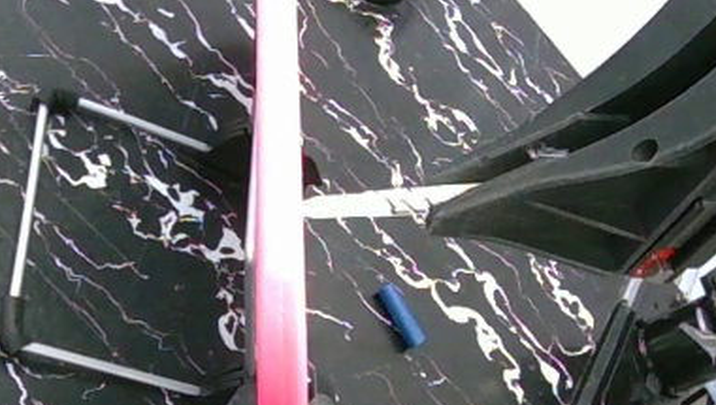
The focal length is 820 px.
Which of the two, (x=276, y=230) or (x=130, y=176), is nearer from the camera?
(x=276, y=230)

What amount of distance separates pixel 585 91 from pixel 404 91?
33.5cm

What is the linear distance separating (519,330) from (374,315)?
134 mm

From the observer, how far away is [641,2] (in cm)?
81.8

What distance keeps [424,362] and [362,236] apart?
9.0 centimetres

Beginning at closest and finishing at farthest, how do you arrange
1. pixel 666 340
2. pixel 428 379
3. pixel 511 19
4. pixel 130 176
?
pixel 130 176 → pixel 428 379 → pixel 666 340 → pixel 511 19

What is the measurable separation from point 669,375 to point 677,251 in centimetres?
34.8

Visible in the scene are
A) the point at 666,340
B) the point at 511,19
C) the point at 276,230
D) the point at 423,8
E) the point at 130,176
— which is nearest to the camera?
the point at 276,230

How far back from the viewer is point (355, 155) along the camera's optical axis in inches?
22.23

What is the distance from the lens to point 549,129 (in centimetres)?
30.8

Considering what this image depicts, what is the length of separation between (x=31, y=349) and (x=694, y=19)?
11.59 inches

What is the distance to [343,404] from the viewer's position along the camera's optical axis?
0.449m

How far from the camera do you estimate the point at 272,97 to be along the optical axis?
0.111 m

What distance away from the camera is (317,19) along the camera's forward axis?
615mm

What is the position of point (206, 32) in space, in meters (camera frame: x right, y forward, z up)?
(-0.098, 0.533, 0.107)

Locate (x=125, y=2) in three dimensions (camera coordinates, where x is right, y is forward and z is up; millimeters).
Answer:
(-142, 502, 120)

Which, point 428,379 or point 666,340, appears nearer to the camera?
point 428,379

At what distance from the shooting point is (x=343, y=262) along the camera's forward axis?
0.505 metres

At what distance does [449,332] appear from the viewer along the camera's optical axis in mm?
533

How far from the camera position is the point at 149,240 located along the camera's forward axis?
426 mm

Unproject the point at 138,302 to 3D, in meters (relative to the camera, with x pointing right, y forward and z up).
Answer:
(-0.111, 0.402, -0.050)

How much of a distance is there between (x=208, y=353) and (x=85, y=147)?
0.127 metres

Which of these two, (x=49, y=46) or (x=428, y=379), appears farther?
(x=428, y=379)
